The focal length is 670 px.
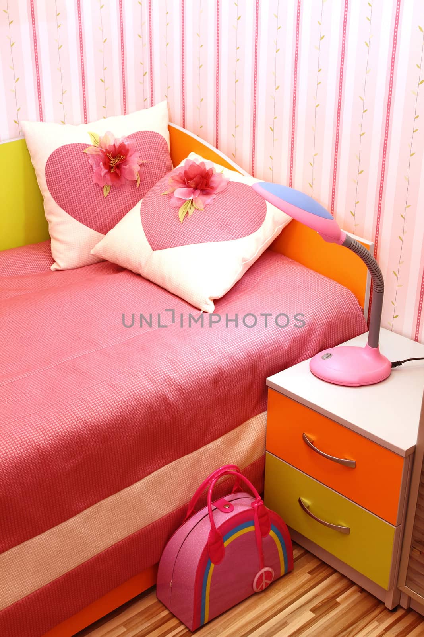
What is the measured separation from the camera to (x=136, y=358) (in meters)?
1.62

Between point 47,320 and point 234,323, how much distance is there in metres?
0.50

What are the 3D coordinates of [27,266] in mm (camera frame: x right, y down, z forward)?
(-591, -166, 2137)

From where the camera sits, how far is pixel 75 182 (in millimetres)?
2146

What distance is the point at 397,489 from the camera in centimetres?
149

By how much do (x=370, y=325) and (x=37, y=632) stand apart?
104cm

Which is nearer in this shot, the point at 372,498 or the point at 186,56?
the point at 372,498

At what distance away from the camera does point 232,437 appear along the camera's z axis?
1727mm

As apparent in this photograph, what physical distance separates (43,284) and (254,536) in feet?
3.23

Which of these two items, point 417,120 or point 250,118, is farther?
point 250,118

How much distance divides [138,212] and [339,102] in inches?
26.6

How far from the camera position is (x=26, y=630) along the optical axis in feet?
4.62

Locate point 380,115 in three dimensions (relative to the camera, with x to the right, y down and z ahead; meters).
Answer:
(0.45, -0.54, 1.79)

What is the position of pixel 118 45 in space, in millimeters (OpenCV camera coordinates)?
(-333, -973, 2385)

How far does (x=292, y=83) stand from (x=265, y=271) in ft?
1.84

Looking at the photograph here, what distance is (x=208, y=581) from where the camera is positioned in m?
1.55

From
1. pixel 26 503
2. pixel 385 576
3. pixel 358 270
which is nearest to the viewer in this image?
pixel 26 503

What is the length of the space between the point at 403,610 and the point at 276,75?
4.98 feet

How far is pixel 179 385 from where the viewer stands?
1583mm

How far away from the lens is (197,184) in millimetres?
2027

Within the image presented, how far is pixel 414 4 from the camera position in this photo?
5.35 ft

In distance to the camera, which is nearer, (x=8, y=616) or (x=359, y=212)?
(x=8, y=616)

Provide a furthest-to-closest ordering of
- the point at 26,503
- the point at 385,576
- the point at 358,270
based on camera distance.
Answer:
the point at 358,270 > the point at 385,576 > the point at 26,503
